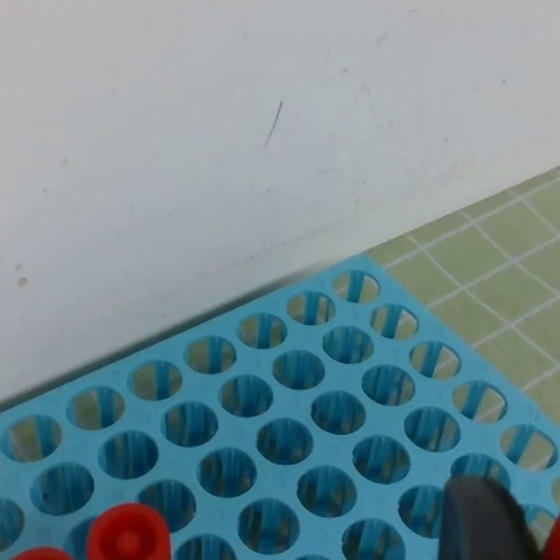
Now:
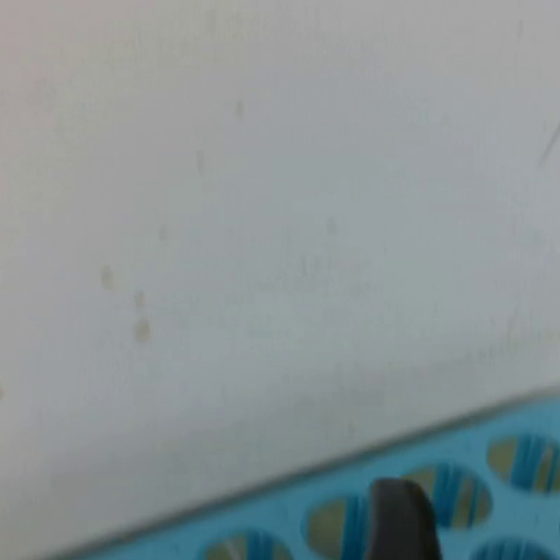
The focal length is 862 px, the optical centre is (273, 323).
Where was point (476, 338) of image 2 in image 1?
[240, 251]
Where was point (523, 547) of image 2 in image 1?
[251, 380]
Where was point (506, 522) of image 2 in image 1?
[241, 366]
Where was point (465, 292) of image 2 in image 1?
[226, 226]
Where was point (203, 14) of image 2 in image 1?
[32, 113]
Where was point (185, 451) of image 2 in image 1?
[58, 340]
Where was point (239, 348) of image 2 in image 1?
[83, 279]
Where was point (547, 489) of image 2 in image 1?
[271, 345]
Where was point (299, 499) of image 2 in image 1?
[126, 365]
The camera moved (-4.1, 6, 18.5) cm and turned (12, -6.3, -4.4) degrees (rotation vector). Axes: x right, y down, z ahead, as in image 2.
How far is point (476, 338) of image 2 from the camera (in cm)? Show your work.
Match in image 1: (240, 251)
Lens distortion: small
Corrected for the turn = (240, 251) rotated by (-12, 6.3, 4.4) degrees = (334, 434)
Shift in x = 334 − 476 = -142 px
Pixels from centre = 334 − 273 = 61 px
Depth = (focal length × move right − pixels from centre × move ahead) ÷ shift = (862 × (-4.1) − 61 × 18.5) ÷ (-142) = (-3534.2 − 1128.5) ÷ (-142) = -4662.7 ÷ (-142) = 32.8 cm
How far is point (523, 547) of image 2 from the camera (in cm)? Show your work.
Match in image 1: (251, 380)
Lens distortion: small
Corrected for the turn = (251, 380) rotated by (-12, 6.3, 4.4) degrees = (336, 569)
Shift in x = 336 − 523 = -187 px
Pixels from centre = 336 − 273 = 63 px
Depth = (focal length × move right − pixels from centre × move ahead) ÷ shift = (862 × (-4.1) − 63 × 18.5) ÷ (-187) = (-3534.2 − 1165.5) ÷ (-187) = -4699.7 ÷ (-187) = 25.1 cm
